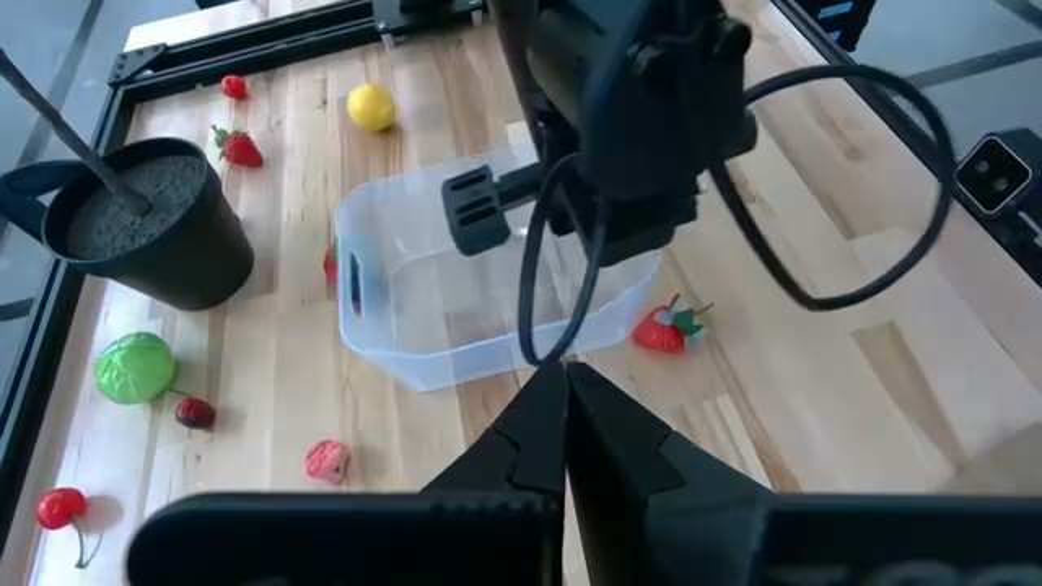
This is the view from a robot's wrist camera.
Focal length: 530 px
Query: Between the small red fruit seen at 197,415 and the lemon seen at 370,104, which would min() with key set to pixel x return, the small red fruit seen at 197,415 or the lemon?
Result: the small red fruit
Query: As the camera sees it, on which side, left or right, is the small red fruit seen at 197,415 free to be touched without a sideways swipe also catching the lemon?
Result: left
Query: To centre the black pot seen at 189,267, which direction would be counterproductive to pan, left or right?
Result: right
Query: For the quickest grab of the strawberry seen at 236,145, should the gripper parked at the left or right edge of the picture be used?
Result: left
